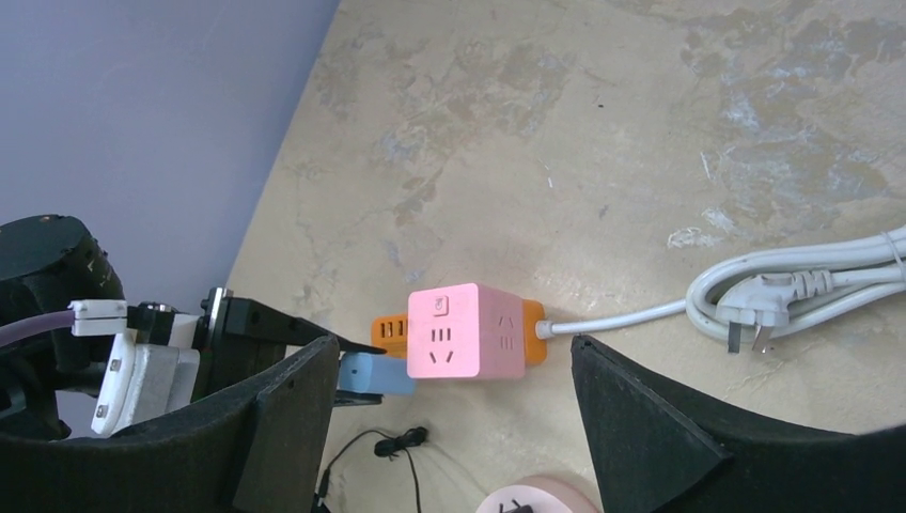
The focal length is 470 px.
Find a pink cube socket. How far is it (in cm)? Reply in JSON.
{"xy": [467, 341], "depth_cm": 28.9}
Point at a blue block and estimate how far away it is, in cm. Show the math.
Pixel: (372, 373)
Edge pixels: (375, 392), (379, 355)
Span in pixels = sqrt((379 - 375)^2 + (392 - 355)^2) = 37 px
True span: about 2.6 cm
Distance = focal length * true span / span in pixels = 470 * 2.6 / 37 = 33.0 cm
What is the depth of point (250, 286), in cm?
62.5
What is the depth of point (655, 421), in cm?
8.5
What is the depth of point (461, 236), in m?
0.424
